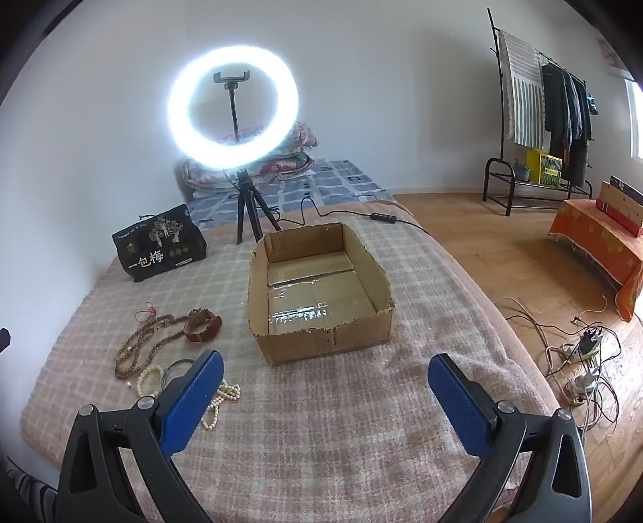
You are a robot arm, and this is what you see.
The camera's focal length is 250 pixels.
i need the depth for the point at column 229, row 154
Approximately 430 millimetres

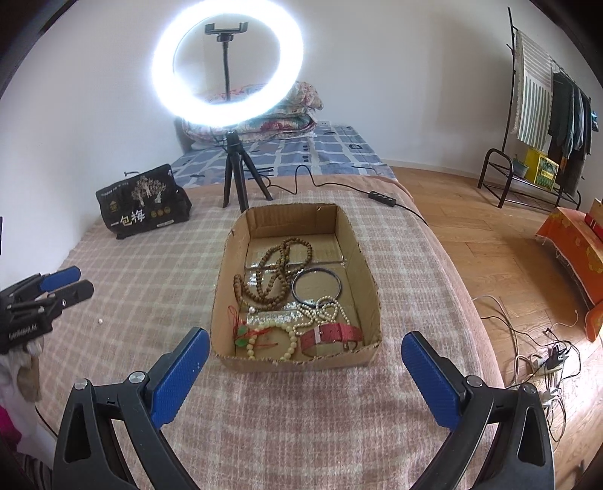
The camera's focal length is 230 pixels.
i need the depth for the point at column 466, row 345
Approximately 234 millimetres

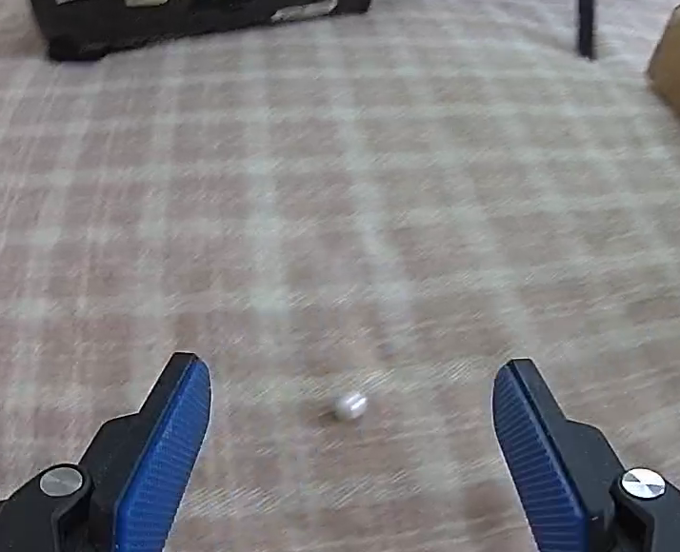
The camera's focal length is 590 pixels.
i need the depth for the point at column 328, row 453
Approximately 190 millimetres

